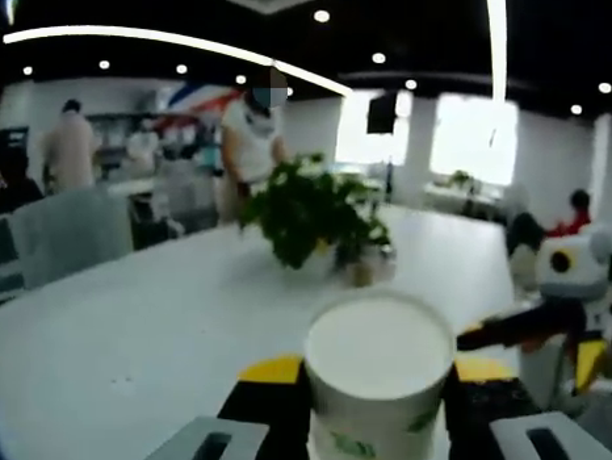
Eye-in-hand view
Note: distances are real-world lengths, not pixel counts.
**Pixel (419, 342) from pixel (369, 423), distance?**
33 millimeters

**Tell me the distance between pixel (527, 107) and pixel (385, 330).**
5343 millimeters

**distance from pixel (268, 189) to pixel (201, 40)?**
3376 millimeters

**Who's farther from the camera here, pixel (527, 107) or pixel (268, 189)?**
Pixel (527, 107)

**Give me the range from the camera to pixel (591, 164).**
2768 millimeters

